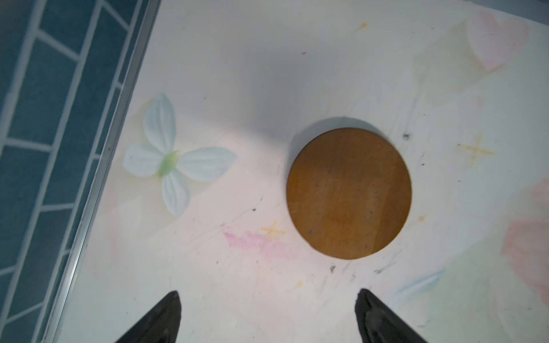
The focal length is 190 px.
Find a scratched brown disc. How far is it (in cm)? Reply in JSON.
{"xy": [349, 185], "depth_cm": 17.9}
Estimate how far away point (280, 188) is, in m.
0.194
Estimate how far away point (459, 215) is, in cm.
17.9
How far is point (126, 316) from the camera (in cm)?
20.8
